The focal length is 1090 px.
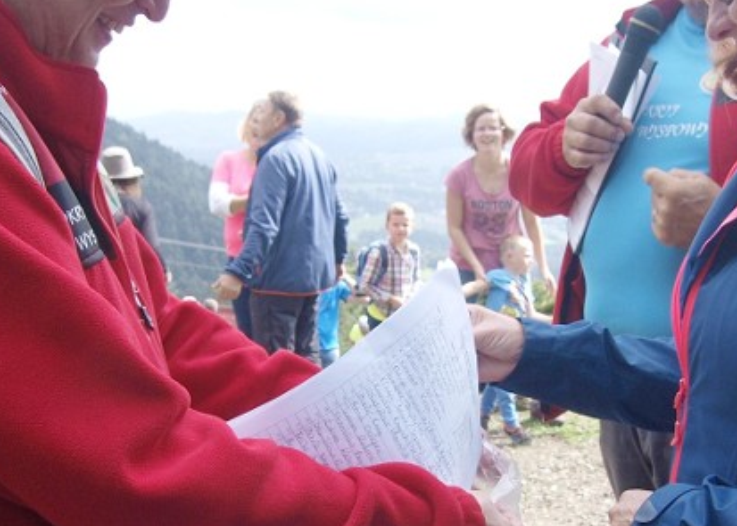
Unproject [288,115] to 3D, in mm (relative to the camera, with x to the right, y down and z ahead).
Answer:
(-505, -927, 6829)

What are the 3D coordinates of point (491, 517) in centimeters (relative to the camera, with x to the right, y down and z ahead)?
(16, 34, 144)

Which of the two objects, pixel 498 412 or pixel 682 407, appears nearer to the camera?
pixel 682 407

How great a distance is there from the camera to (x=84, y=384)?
1.11 m

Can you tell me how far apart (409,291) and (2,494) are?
6.75 m

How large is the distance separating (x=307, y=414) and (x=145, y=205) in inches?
226

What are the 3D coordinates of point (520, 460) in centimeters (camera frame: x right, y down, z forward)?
(94, 123, 676)

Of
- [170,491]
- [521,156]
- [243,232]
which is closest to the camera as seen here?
[170,491]

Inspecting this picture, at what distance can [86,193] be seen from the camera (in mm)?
1431

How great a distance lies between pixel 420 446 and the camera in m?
1.50

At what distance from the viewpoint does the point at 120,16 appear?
152 centimetres

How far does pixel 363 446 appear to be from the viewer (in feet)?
4.73

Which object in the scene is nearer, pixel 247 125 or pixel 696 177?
pixel 696 177

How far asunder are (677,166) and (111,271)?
1.56 meters

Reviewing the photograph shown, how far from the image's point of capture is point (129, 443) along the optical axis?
1116mm

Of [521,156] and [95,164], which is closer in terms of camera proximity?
[95,164]

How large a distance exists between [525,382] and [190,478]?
0.98 metres

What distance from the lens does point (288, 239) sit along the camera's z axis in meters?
6.74

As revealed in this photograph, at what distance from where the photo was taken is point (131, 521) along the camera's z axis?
1.13m

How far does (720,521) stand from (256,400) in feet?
2.62

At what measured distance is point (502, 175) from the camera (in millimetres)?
7345

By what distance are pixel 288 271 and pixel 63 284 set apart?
18.7 ft

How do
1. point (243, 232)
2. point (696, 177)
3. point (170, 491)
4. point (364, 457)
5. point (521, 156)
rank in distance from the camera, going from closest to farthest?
point (170, 491), point (364, 457), point (696, 177), point (521, 156), point (243, 232)
